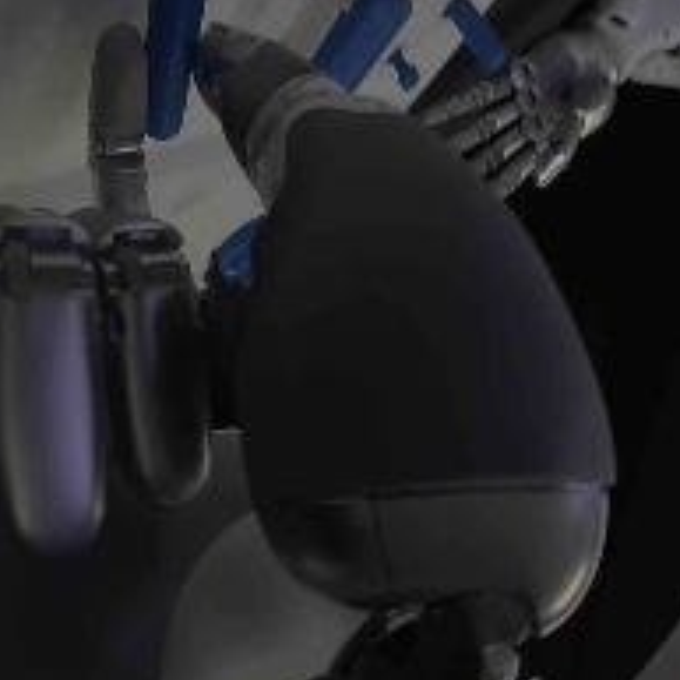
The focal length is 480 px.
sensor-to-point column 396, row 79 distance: 0.319 m.
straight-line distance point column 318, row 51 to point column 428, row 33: 0.152 m.
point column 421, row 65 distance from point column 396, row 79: 0.038 m.
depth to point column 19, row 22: 0.094 m.
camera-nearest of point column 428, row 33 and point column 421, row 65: Point column 428, row 33.
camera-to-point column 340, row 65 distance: 0.178 m.
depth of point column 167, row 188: 0.209 m.
